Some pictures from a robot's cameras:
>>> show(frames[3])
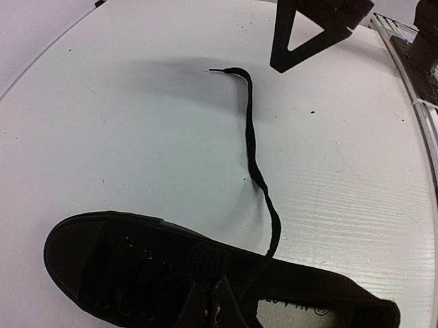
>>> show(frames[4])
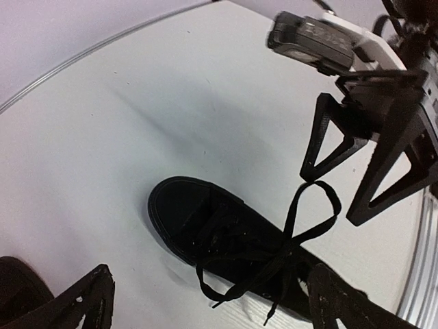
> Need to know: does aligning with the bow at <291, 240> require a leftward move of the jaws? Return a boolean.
False
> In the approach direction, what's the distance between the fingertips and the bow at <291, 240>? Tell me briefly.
Around 91 millimetres forward.
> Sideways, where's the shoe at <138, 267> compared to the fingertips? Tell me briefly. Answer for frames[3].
Close to 48 millimetres to the left.
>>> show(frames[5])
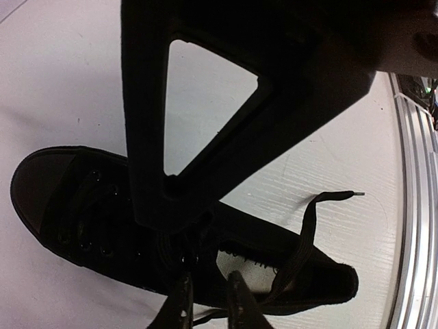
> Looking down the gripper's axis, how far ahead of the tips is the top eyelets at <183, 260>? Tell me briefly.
18 millimetres or so.
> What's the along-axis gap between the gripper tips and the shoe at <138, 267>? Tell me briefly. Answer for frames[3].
Approx. 27 millimetres.
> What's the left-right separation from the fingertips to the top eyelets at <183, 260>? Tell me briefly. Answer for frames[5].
Approximately 16 millimetres to the left.
